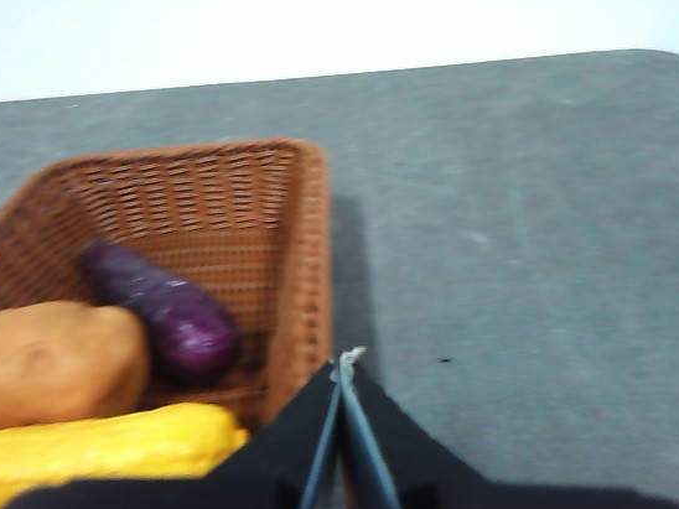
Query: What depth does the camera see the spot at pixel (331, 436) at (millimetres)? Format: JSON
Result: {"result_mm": 101}
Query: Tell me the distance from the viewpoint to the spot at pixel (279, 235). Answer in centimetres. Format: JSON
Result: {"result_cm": 38.8}
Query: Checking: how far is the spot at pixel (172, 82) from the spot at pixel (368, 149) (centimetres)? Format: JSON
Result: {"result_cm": 32.3}
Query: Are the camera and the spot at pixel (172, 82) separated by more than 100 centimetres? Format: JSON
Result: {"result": false}
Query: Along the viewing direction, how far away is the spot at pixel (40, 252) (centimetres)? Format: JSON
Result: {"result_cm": 33.4}
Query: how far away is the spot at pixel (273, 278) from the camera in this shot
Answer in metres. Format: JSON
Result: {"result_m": 0.353}
